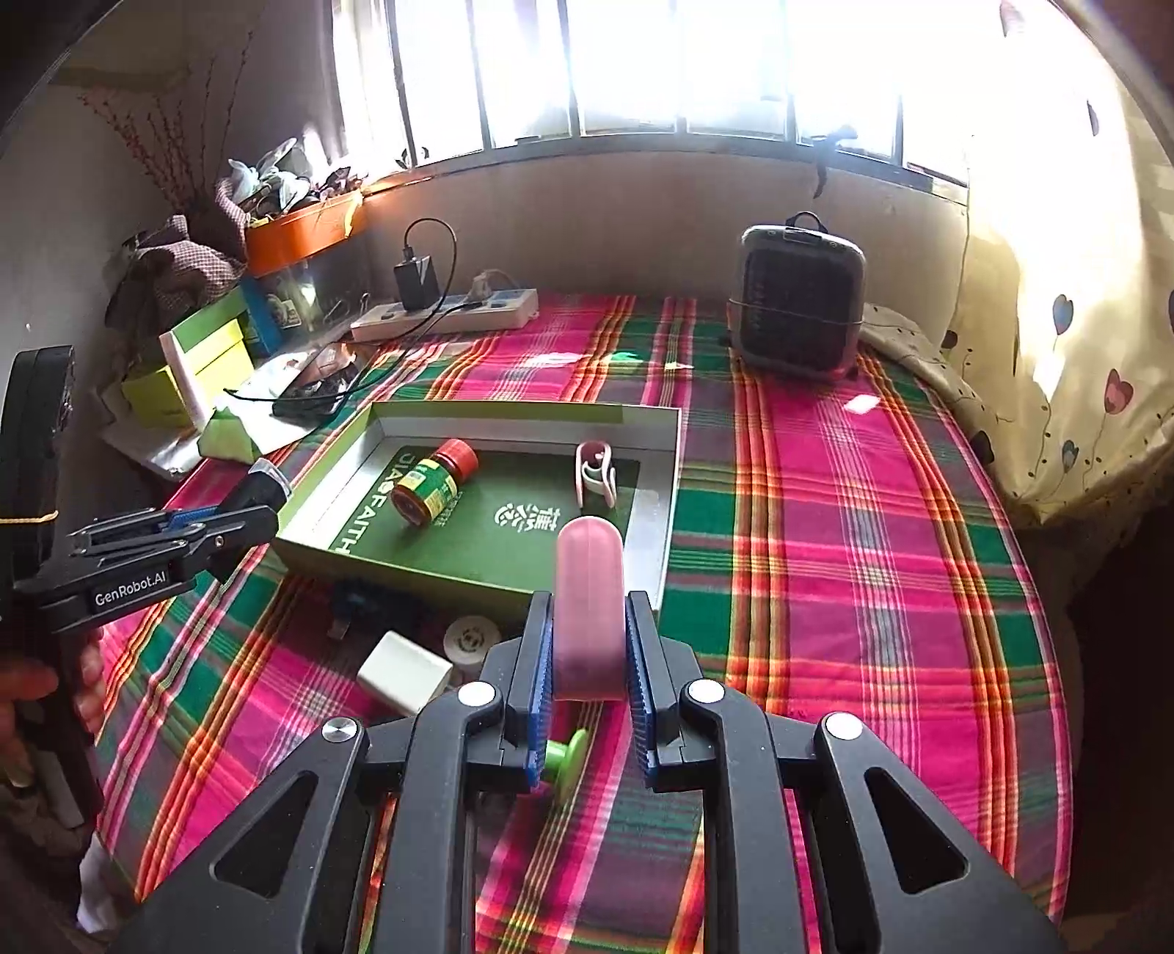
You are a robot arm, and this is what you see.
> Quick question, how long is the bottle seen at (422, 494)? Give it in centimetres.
6.2 centimetres
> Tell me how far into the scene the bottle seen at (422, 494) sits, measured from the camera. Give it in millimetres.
256 millimetres
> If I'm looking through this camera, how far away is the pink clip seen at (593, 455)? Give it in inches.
11.1 inches
